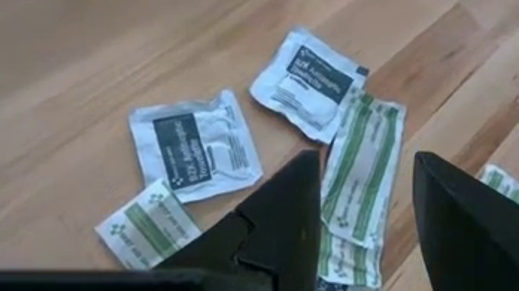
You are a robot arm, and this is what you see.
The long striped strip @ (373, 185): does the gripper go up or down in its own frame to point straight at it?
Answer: Down.
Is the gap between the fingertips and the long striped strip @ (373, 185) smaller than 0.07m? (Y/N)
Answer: N.
